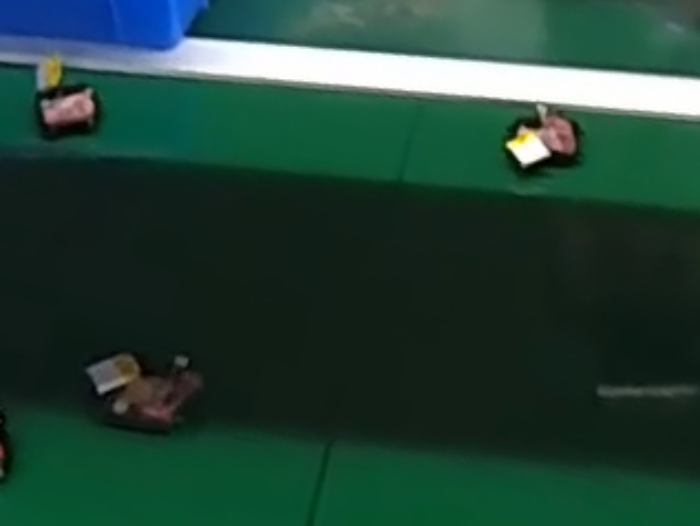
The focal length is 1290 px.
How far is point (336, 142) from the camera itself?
772 mm

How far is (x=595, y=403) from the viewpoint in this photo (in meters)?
1.128

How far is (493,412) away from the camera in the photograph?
1.117 m

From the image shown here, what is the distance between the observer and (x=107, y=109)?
0.808 m

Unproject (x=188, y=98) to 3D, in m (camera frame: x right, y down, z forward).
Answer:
(-0.099, -0.102, 0.803)

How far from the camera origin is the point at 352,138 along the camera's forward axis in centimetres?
76.8

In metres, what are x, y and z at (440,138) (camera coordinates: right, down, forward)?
(0.054, -0.075, 0.766)

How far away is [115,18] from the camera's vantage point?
2.741 ft

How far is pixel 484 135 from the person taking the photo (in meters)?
0.770

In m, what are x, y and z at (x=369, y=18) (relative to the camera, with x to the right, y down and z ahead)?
(0.014, -0.168, 0.883)

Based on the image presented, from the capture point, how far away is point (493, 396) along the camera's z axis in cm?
113.5

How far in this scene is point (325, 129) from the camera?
77.7cm
